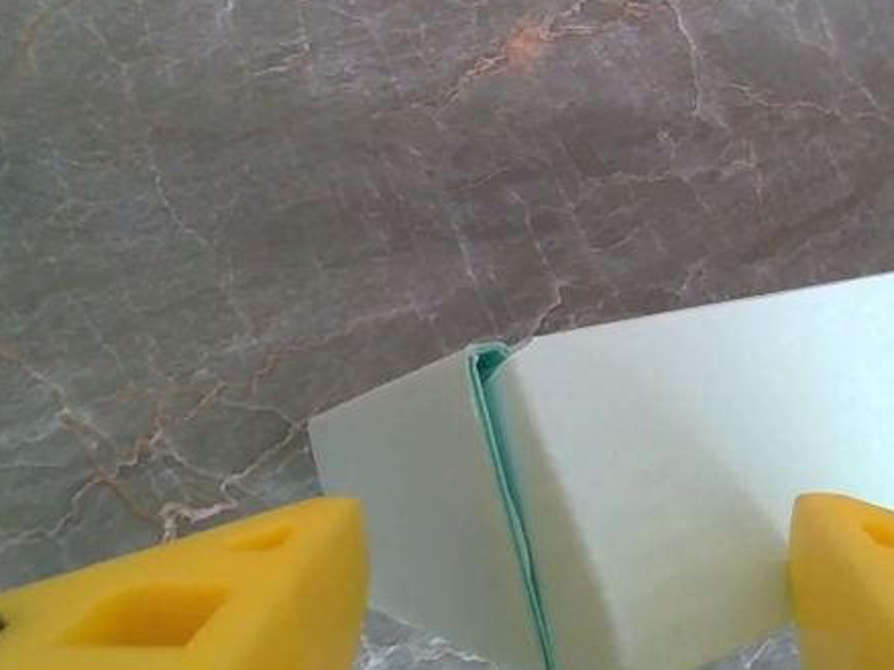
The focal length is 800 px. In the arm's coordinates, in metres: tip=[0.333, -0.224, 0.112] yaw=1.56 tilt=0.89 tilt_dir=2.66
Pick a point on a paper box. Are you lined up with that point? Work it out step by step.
Paper box: pixel (579, 493)
Spot straight below the gripper: (572, 536)
Error right in the image ~ 0.000 m
Error up in the image ~ 0.004 m
Image right, in the arm's axes = (cos(yaw), sin(yaw)) = (cos(1.56), sin(1.56)) = (0.011, 1.000)
Image up, in the arm's axes = (-sin(yaw), cos(yaw)) = (-1.000, 0.011)
Move = error right * image right + error up * image up = 0.000 * (0.011, 1.000) + 0.004 * (-1.000, 0.011) = (-0.004, 0.000) m
New position = tip + move = (0.333, -0.224) + (-0.004, 0.000) = (0.329, -0.224) m
Distance to move = sqrt((-0.004)**2 + 0.000**2) = 0.004 m
Lined up (within 0.02 m)? 0.004 < 0.02, so yes
